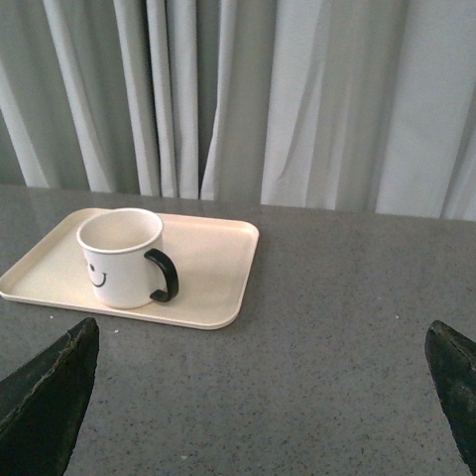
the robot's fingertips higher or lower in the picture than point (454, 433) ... higher
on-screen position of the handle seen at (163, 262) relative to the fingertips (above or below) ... above
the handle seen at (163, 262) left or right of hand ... left
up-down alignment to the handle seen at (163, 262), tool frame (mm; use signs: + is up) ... -159
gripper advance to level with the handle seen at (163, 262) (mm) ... 278
